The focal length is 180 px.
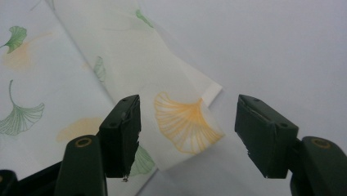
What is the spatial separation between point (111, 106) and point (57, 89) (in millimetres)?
69

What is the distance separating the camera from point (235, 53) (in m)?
0.180

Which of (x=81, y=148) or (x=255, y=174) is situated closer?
(x=81, y=148)

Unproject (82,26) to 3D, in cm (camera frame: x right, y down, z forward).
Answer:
(-11.1, -8.7, 21.6)

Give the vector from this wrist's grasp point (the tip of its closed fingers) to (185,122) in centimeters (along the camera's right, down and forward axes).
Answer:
(0.2, 1.6, 4.9)

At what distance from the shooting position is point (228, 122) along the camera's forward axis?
0.160m

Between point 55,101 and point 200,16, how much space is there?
18.2 cm

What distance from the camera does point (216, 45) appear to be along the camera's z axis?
0.184m

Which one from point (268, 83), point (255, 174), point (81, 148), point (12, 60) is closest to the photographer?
point (81, 148)

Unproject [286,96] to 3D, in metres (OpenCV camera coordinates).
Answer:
(0.104, -0.002, 0.162)

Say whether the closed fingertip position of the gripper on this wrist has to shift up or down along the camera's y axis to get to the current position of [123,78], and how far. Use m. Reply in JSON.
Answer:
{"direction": "up", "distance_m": 0.027}

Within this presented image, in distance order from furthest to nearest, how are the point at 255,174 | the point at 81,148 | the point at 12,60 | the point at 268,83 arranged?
the point at 12,60, the point at 268,83, the point at 255,174, the point at 81,148

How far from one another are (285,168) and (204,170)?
8.9cm

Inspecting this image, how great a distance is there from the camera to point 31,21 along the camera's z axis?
228mm

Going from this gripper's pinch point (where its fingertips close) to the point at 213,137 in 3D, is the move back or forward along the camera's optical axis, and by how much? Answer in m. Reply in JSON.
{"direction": "forward", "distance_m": 0.045}

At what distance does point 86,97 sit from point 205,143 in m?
0.127

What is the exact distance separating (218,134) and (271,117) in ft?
0.286

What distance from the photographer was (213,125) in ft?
0.525

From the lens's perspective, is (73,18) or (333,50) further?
(73,18)

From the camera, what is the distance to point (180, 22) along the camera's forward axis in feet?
0.652

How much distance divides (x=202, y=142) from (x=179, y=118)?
2.9 centimetres

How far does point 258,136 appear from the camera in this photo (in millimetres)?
77

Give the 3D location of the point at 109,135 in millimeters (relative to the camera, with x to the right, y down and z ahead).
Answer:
(-24, 14, 67)

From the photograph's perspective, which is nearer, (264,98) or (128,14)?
(264,98)

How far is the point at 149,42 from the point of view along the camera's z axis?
0.637ft

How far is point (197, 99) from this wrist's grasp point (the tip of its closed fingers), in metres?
0.057

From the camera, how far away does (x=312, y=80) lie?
0.539 feet
